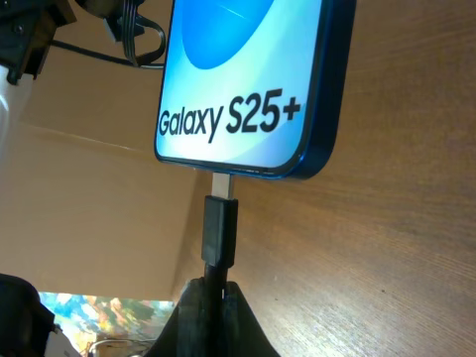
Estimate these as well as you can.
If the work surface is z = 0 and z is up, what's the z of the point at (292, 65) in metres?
It's 0.248 m up.
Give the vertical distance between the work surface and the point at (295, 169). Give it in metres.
It's 0.244 m up.
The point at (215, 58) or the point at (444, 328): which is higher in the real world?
It's the point at (215, 58).
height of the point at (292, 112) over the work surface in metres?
Its height is 0.247 m.
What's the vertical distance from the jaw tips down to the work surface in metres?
The tips are 0.240 m up.
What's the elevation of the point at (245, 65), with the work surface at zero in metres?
It's 0.252 m up.
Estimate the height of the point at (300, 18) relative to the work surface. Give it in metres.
Its height is 0.249 m.
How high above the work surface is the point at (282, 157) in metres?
It's 0.246 m up.
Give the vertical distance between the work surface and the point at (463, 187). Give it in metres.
It's 0.000 m up.
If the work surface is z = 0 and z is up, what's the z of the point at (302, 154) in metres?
It's 0.245 m up.
